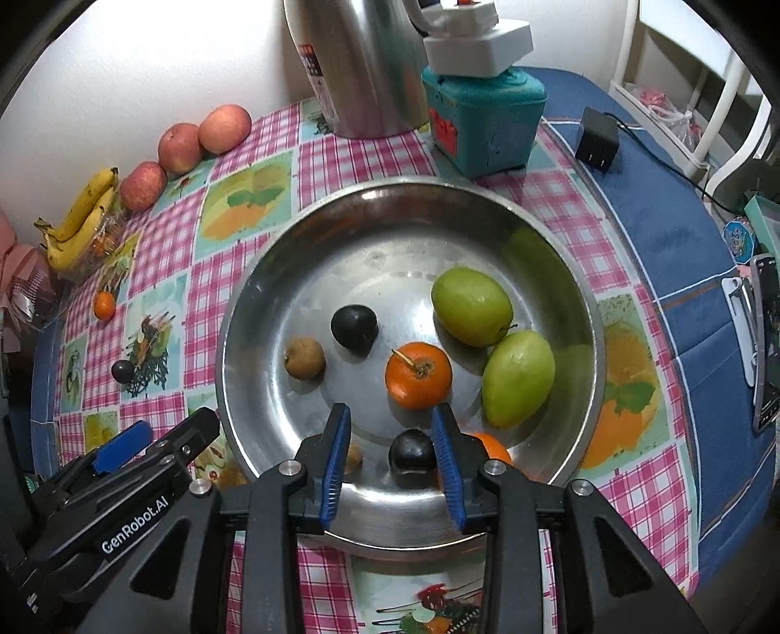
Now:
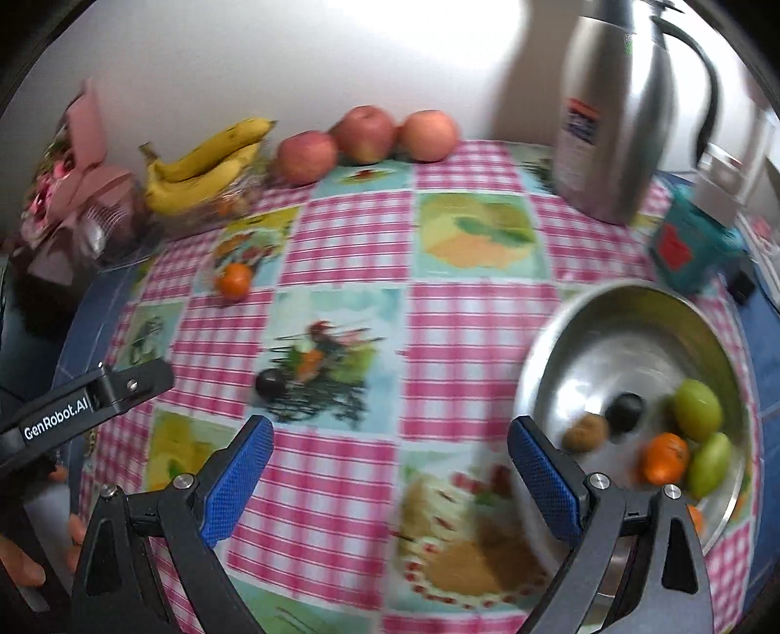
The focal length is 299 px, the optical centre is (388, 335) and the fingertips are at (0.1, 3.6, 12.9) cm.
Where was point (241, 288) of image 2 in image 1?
[106, 311]
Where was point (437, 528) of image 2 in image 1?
[214, 457]
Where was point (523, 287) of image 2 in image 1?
[266, 236]
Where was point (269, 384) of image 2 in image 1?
[119, 374]
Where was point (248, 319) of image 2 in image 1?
[116, 330]
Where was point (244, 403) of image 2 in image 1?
[118, 391]
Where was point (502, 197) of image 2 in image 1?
[273, 159]
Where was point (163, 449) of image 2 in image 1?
[91, 444]
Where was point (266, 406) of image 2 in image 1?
[127, 388]
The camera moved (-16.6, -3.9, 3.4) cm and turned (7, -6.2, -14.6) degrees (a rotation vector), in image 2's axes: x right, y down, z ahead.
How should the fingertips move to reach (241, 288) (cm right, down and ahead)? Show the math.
In image 1: (106, 311)
Lens distortion: too large to triangulate
Depth ≈ 25.1 cm
Right of the camera ≈ -13.7 cm
Down from the camera ≈ -4.3 cm
Offset = (right, down, depth) - fingertips = (-13.7, -4.3, 25.1) - (0.1, 3.6, 12.9) = (-13.8, -7.9, 12.2) cm
If I closed now, would that point be between the fingertips? no
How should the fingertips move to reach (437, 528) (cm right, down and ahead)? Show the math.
In image 1: (214, 457)
Lens distortion: too large to triangulate
Depth ≈ 15.7 cm
Right of the camera ≈ 3.0 cm
Down from the camera ≈ 12.1 cm
Offset = (right, down, depth) - fingertips = (3.0, 12.1, 15.7) - (0.1, 3.6, 12.9) = (2.9, 8.5, 2.8) cm
If I closed now, would that point be between the fingertips? no
